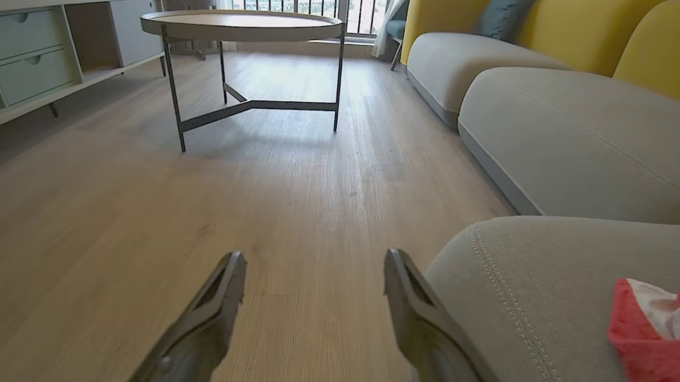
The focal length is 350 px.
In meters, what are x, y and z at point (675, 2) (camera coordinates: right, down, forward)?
(1.160, -0.653, 1.254)

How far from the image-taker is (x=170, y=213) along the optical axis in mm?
994

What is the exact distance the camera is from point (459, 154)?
150.3 cm

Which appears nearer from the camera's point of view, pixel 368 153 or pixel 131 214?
pixel 131 214

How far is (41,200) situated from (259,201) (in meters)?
0.681

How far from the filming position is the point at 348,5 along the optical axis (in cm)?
337.8

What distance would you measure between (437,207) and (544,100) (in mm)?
421

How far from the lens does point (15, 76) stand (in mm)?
1163

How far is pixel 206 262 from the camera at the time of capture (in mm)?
829

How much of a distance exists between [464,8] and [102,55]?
226.6cm

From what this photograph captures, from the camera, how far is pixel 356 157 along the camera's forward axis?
141.6 cm

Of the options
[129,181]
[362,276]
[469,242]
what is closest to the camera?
[469,242]

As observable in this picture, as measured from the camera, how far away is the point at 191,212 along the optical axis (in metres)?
1.008

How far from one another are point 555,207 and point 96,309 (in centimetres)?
107.0

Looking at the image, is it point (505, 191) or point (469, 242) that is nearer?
point (469, 242)

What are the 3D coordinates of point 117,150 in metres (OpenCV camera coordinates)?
(-0.888, -0.162, 1.331)

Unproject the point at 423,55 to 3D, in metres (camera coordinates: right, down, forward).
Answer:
(0.502, -0.815, 2.180)

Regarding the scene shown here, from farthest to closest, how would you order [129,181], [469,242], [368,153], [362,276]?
[368,153] > [129,181] > [362,276] > [469,242]

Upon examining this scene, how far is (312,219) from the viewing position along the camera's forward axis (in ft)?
3.373

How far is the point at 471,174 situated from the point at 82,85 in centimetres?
171.5

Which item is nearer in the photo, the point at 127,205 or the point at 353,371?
the point at 353,371

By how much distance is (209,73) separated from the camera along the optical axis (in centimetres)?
247.6

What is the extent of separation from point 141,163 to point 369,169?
0.855 metres
